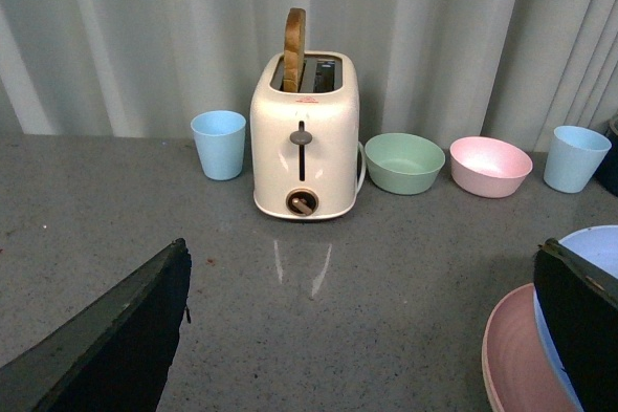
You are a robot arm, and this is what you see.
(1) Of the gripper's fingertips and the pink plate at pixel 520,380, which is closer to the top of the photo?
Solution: the gripper's fingertips
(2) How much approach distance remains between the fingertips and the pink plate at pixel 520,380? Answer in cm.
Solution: 14.1
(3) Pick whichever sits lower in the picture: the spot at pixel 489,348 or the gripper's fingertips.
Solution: the spot at pixel 489,348
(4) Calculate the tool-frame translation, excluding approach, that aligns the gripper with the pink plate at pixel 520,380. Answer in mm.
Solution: right: 163 and down: 271
